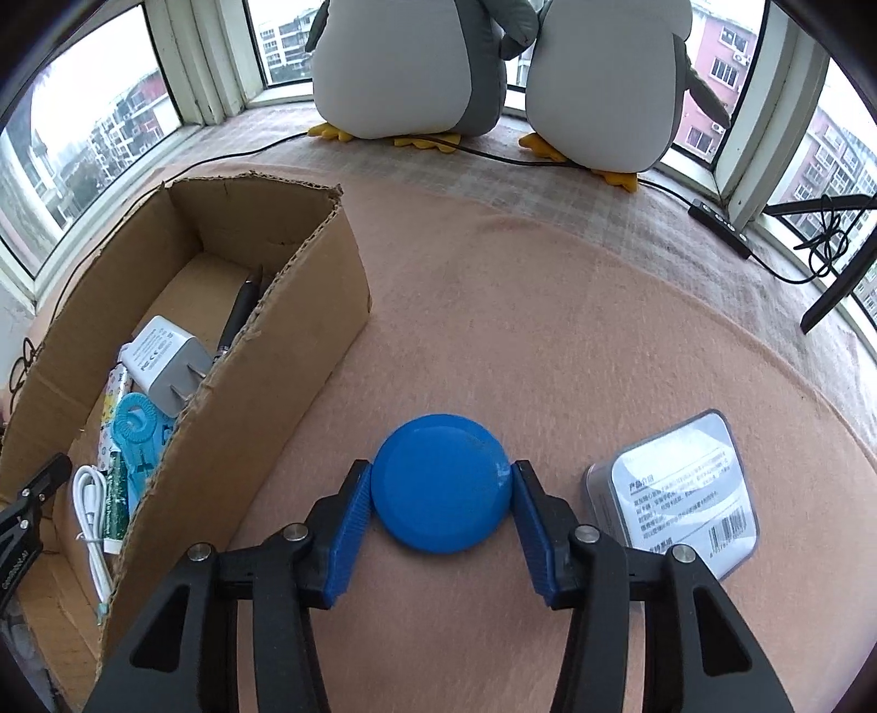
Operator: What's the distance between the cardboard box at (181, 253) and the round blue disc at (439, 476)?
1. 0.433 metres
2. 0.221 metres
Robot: 2
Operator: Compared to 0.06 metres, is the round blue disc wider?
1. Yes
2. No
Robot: 2
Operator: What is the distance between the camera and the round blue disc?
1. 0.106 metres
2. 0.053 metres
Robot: 1
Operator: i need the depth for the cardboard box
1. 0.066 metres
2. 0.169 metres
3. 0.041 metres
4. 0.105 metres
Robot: 2
